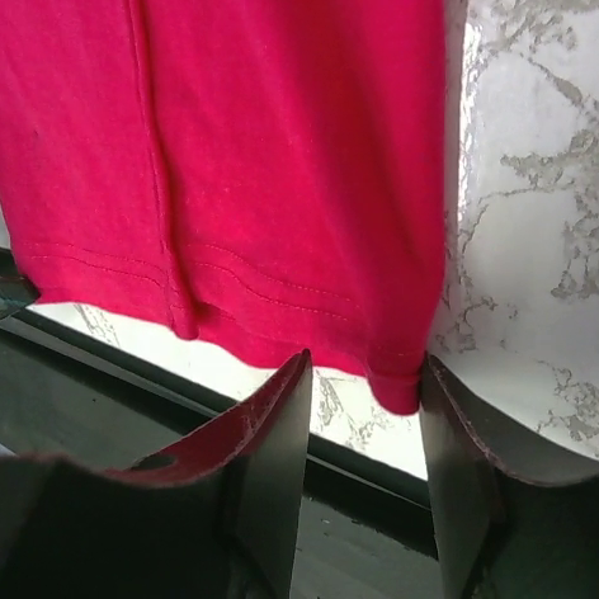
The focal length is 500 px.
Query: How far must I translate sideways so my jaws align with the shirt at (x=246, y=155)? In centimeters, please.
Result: 3.5 cm left.
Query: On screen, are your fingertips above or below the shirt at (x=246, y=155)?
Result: Below.
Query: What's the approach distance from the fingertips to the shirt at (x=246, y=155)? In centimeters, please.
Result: Approx. 4.6 cm.
